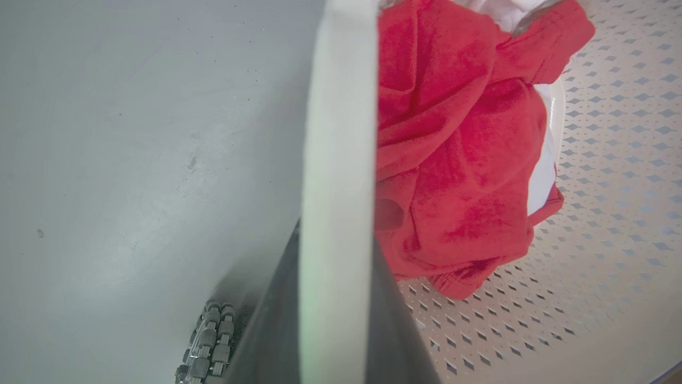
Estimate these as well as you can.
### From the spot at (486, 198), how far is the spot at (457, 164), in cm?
That's roughly 4.1 centimetres.

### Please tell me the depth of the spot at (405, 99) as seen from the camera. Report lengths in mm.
Maybe 169 millimetres.

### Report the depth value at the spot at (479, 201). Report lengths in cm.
Looks like 18.3 centimetres.

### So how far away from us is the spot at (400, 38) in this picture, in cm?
I'd say 15.9 centimetres.

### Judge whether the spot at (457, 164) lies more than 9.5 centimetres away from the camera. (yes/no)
yes

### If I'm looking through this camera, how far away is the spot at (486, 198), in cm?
It's roughly 18.4 centimetres from the lens.

